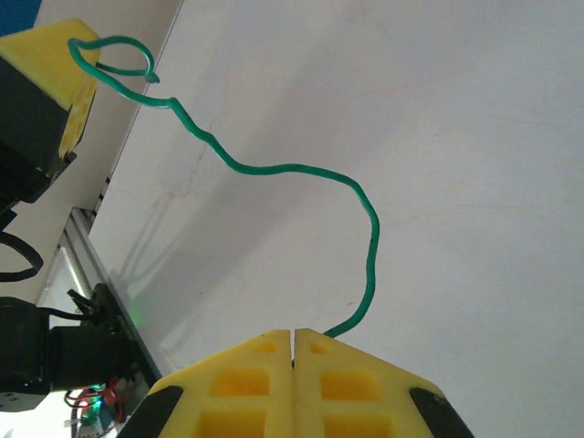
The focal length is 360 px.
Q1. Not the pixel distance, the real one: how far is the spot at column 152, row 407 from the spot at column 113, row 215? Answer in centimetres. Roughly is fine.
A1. 47 centimetres

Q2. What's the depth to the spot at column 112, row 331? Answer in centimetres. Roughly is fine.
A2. 38 centimetres

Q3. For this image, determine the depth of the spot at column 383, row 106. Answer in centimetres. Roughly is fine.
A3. 23 centimetres

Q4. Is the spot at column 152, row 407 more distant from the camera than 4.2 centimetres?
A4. Yes

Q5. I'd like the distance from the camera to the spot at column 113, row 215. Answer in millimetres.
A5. 478 millimetres

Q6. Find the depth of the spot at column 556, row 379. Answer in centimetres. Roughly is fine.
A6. 15 centimetres

